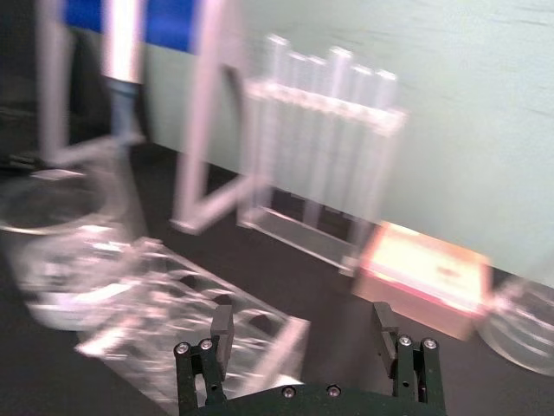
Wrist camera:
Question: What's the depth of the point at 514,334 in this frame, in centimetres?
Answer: 32.4cm

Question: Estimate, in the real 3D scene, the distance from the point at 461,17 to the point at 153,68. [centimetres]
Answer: 74.2cm

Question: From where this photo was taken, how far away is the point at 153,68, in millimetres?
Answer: 926mm

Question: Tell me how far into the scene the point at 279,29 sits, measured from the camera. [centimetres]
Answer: 72.8cm

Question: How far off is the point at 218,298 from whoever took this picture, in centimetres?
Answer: 33.6cm

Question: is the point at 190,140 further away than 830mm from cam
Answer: nope

